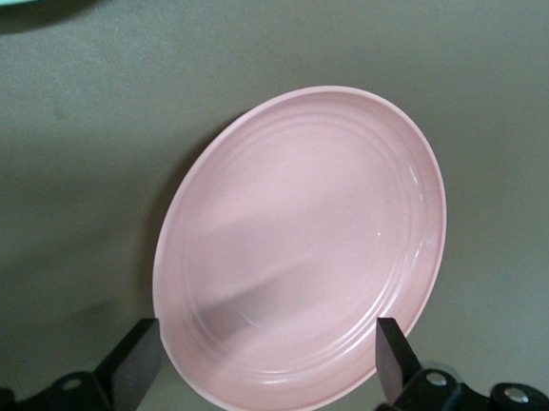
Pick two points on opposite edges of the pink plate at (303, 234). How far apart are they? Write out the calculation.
Actual size: about 19.1 cm
Edges: (186, 381), (409, 120)
Size in the image = sqrt((409 - 186)^2 + (381 - 120)^2) = 343 px
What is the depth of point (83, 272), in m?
0.18
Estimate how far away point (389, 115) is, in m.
0.22
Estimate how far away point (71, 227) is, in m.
0.17
